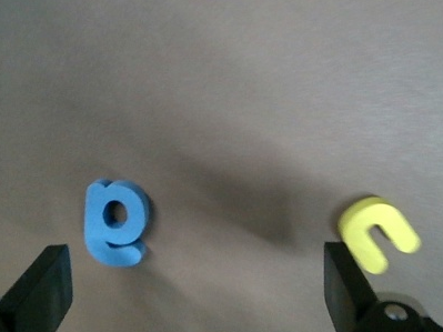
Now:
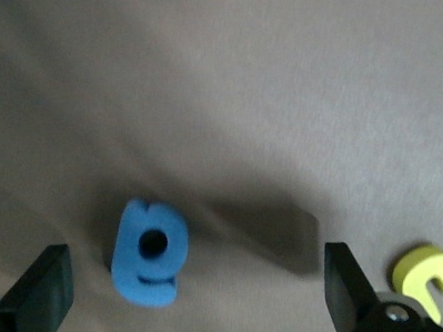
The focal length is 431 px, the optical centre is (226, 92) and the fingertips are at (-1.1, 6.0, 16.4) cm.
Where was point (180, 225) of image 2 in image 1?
[138, 198]
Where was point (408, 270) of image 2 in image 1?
[350, 220]
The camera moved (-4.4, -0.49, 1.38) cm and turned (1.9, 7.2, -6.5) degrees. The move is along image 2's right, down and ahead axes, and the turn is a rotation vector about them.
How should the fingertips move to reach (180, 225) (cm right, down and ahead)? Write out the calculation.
In image 1: (138, 198)
Lens distortion: small
Corrected for the turn = (138, 198) rotated by (-1.9, -7.2, 6.5) degrees = (66, 203)
Shift in x = 66 − 180 = -114 px
Pixels from centre = 66 − 226 = -160 px
Depth = (focal length × move right − pixels from centre × move ahead) / shift = (431 × (-4.4) − (-160) × 1.38) / (-114) = (-1896.4 − (-220.8)) / (-114) = -1675.6 / (-114) = 14.7 cm
Right of the camera = (x − centre x) × depth / focal length = (180 − 226) × 14.7 / 431 = -1.6 cm
Down from the camera = (y − centre y) × depth / focal length = (225 − 92) × 14.7 / 431 = 4.5 cm
Offset = (right, down, depth) − fingertips = (-1.6, 4.5, 14.7) − (-1.1, 6.0, 16.4) = (-0.5, -1.5, -1.7) cm
Between the fingers? maybe
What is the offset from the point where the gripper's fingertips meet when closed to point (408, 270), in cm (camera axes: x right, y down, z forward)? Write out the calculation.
In image 1: (350, 220)
Lens distortion: small
Corrected for the turn = (350, 220) rotated by (-1.9, -7.2, 6.5) degrees = (279, 242)
Shift in x = 279 − 408 = -129 px
Pixels from centre = 279 − 226 = 53 px
Depth = (focal length × move right − pixels from centre × move ahead) / shift = (431 × (-4.4) − 53 × 1.38) / (-129) = (-1896.4 − 73.14) / (-129) = -1969.54 / (-129) = 15.3 cm
Right of the camera = (x − centre x) × depth / focal length = (408 − 226) × 15.3 / 431 = 6.5 cm
Down from the camera = (y − centre y) × depth / focal length = (270 − 92) × 15.3 / 431 = 6.3 cm
Offset = (right, down, depth) − fingertips = (6.5, 6.3, 15.3) − (-1.1, 6.0, 16.4) = (7.6, 0.3, -1.1) cm
Between the fingers? no
